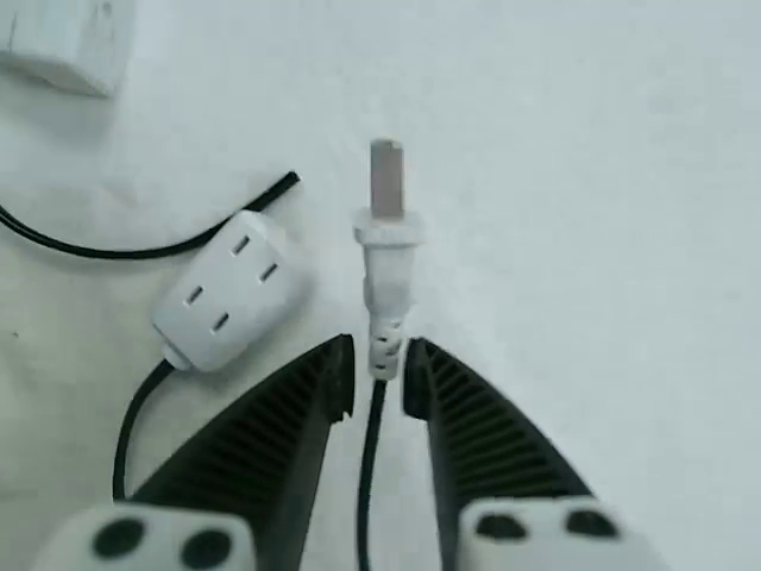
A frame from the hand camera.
### Quick one: depth of the white plug at pixel (x=239, y=288)?
16.0 centimeters

### How wide is the white plug at pixel (x=239, y=288), for grasping purposes?
3.0 centimeters

### The white plug at pixel (x=239, y=288): how long?
5.6 centimeters

